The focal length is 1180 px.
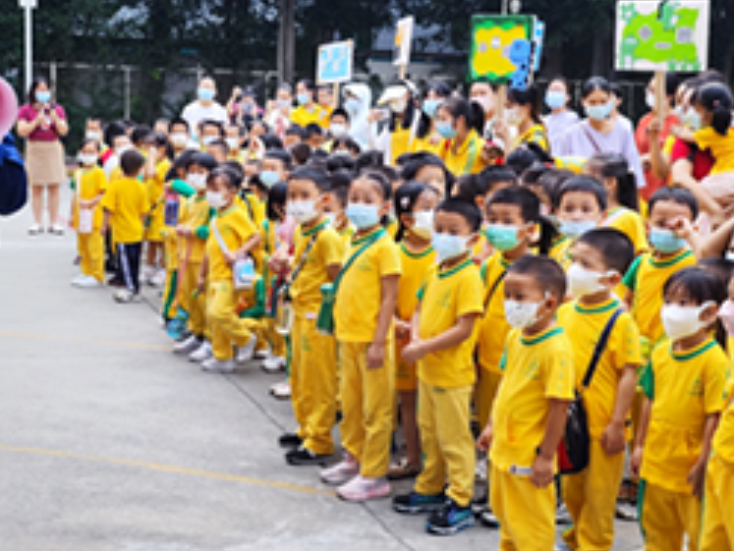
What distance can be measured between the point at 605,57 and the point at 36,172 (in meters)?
19.4

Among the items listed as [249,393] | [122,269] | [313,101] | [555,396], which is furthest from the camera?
[313,101]

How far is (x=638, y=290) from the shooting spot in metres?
5.16

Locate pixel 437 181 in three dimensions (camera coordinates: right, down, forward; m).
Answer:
(0.36, -0.49, 6.14)

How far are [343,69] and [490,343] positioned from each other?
854 centimetres

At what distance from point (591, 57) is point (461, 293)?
27.3m

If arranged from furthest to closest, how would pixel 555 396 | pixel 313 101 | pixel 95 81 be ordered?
pixel 95 81
pixel 313 101
pixel 555 396

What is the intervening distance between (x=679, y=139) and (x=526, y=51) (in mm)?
3408

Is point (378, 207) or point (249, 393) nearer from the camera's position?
point (378, 207)

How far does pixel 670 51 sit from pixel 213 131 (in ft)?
16.1

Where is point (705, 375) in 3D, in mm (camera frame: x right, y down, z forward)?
(1126, 331, 4032)

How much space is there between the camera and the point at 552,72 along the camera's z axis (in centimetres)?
3135

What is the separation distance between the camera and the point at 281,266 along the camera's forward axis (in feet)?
22.3

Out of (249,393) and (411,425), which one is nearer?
(411,425)

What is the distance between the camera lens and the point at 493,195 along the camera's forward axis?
5.13m

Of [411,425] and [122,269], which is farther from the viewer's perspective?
[122,269]

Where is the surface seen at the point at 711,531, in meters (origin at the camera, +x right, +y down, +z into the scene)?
(1.07, 0.79, 3.78)

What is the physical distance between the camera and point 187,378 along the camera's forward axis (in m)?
7.47

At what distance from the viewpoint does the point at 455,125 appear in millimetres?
8005

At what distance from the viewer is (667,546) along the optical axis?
166 inches

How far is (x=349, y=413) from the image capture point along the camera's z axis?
5.53 metres

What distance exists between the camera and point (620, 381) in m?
4.40

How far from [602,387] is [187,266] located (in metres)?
4.36
